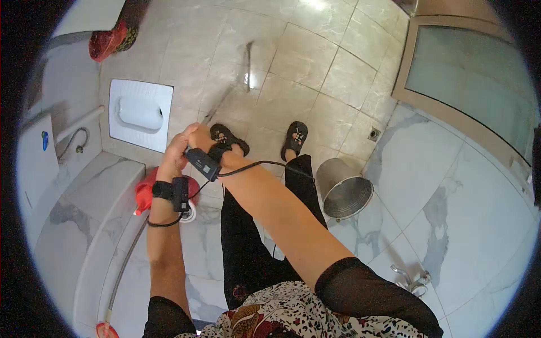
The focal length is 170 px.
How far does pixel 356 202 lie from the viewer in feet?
3.336

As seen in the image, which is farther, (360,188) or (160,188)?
(360,188)

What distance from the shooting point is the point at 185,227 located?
981 millimetres

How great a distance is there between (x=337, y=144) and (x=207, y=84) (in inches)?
33.15

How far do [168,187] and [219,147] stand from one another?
0.137 meters

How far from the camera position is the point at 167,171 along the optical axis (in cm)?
30.6

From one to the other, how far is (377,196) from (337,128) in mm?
497

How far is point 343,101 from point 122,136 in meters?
1.470

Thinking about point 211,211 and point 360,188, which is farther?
point 211,211

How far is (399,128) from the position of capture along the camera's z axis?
0.897 meters

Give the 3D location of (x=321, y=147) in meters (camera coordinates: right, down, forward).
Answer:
(0.249, -0.125, 1.056)

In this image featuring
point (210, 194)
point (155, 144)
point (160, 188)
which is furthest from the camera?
point (210, 194)

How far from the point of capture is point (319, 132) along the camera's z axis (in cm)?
99.2

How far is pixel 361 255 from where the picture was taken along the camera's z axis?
944 mm

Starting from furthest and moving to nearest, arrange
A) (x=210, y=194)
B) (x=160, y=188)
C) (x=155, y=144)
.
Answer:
(x=210, y=194) → (x=155, y=144) → (x=160, y=188)

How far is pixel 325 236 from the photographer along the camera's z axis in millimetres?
229

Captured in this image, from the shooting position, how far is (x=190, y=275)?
27.94 inches

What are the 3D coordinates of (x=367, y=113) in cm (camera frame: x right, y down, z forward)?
(53.6, -33.8, 95.8)

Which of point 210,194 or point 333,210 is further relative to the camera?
point 210,194

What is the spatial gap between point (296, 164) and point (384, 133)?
703 millimetres

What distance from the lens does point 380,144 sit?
1042 mm

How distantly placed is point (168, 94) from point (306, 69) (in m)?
0.756

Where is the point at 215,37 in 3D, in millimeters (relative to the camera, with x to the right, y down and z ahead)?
(-326, -643, 634)
